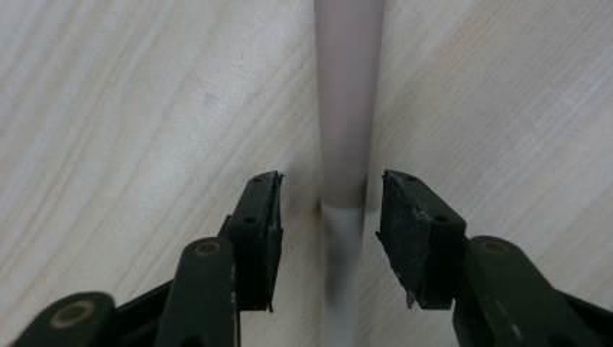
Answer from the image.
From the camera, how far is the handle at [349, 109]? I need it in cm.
8.8 centimeters

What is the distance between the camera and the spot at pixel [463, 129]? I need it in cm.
11.5 centimeters

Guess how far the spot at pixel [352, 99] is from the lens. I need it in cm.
8.8 centimeters

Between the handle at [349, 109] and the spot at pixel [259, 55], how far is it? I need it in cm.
4.5 centimeters

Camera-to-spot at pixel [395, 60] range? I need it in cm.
11.1 centimeters

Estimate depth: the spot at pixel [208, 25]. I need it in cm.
11.2 centimeters

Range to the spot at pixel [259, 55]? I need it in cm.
11.3 centimeters

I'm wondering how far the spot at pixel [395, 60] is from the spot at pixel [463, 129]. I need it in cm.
3.6 centimeters

